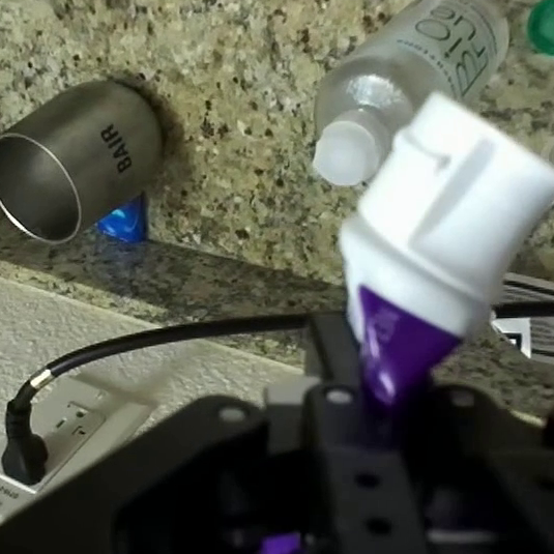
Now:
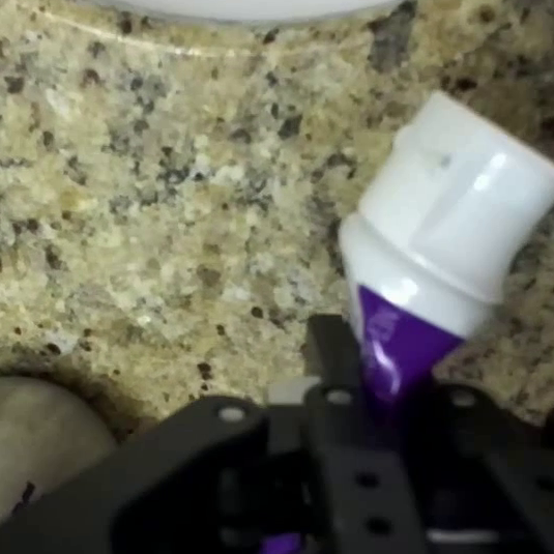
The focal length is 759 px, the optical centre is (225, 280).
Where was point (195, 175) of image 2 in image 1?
[218, 3]
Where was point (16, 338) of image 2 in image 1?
[126, 66]
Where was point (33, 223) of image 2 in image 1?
[144, 8]
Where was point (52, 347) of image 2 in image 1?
[142, 75]
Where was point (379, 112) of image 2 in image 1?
out of view
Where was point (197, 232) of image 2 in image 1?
[215, 32]
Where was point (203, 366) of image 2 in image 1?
[208, 102]
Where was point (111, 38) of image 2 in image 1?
out of view
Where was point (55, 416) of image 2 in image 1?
[133, 105]
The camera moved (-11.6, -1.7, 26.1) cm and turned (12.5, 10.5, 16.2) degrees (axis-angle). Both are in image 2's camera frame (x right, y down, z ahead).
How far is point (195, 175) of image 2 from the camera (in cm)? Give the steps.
Same point in image 1: (218, 3)
Lens distortion: small
Without the rotation = (218, 3) rotated by (-12.5, -10.5, -16.2) degrees = (30, 205)
Shift in x = 30 - 195 = -165 px
Pixels from centre = 30 - 225 = -195 px
Depth = (focal length * move right - pixels from centre * move ahead) / shift = (759 * (-11.6) - (-195) * 26.1) / (-165) = (-8804.4 - (-5089.5)) / (-165) = -3714.9 / (-165) = 22.5 cm
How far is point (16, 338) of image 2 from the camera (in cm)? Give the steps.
Same point in image 1: (126, 66)
Lens distortion: small
Without the rotation = (126, 66) rotated by (-12.5, -10.5, -16.2) degrees = (-48, 285)
Shift in x = -48 - 16 = -64 px
Pixels from centre = -48 - 225 = -273 px
Depth = (focal length * move right - pixels from centre * move ahead) / shift = (759 * (-11.6) - (-273) * 26.1) / (-64) = (-8804.4 - (-7125.3)) / (-64) = -1679.1 / (-64) = 26.2 cm
